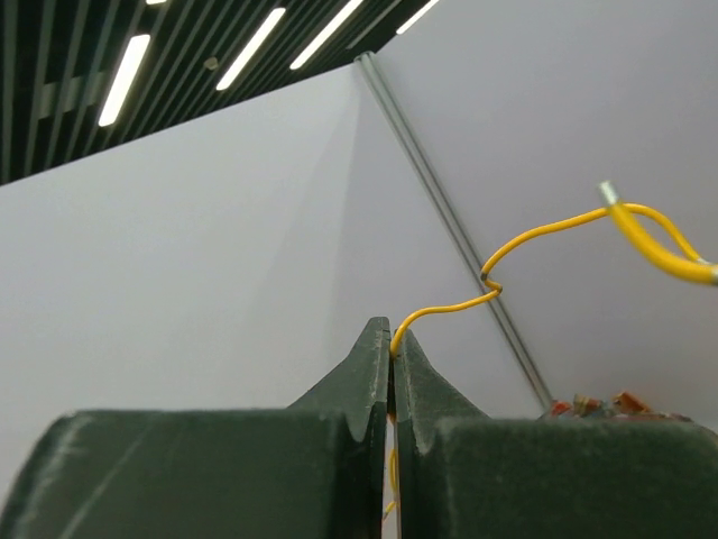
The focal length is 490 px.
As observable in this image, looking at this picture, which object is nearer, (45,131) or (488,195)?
(488,195)

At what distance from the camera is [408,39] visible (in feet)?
3.124

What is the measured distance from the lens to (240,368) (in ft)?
2.510

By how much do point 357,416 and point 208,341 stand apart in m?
0.710

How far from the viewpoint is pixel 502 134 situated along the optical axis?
912mm

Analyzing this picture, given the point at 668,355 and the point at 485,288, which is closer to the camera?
the point at 668,355

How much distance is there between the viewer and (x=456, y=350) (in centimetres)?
103.6

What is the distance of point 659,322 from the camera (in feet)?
2.868

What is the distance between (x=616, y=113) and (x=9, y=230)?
889 mm

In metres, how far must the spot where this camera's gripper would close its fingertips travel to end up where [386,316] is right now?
0.802

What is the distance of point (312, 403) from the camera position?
0.086 meters

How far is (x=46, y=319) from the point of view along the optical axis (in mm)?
638

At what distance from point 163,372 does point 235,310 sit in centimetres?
13.8

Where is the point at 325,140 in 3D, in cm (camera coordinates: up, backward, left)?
(24.6, -94.0, 6.1)

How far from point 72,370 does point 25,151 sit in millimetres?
3524

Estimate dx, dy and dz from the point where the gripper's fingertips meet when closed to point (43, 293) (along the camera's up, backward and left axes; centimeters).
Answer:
(-1.1, -49.3, 41.1)

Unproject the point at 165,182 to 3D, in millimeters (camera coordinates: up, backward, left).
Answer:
(132, -755, 291)

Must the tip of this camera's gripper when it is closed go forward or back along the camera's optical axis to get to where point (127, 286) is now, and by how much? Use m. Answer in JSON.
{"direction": "forward", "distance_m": 0.550}

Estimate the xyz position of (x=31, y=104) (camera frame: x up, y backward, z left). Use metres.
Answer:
(1.003, -3.091, 1.988)

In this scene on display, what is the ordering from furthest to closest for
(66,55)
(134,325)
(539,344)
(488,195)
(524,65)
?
(66,55) → (539,344) → (488,195) → (524,65) → (134,325)

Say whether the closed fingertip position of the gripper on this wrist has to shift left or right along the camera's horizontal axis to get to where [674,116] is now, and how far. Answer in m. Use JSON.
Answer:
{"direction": "right", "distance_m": 0.473}

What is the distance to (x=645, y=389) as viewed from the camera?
0.961 m

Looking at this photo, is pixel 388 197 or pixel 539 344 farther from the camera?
pixel 539 344

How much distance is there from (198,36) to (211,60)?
37.9 centimetres

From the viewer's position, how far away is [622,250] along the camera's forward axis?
86.0 centimetres

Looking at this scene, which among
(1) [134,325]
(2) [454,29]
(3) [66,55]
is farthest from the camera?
(3) [66,55]

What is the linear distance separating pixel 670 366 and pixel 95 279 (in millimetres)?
1007
